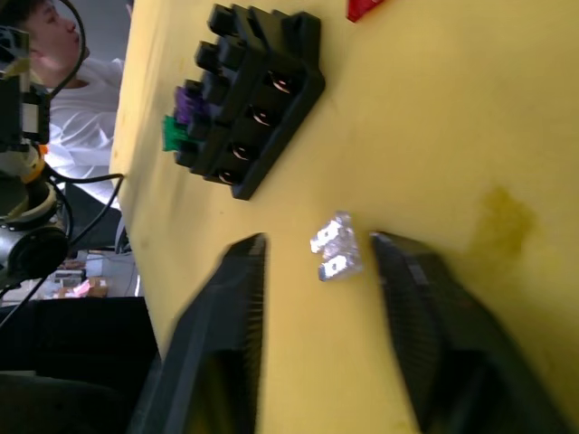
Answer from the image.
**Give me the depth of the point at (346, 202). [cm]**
11.2

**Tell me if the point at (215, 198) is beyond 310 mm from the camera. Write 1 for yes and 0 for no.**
0

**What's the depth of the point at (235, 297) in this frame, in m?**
0.068

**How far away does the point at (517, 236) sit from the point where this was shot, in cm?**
7.3

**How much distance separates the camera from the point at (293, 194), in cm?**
13.9

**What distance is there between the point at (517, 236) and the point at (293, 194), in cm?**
8.1

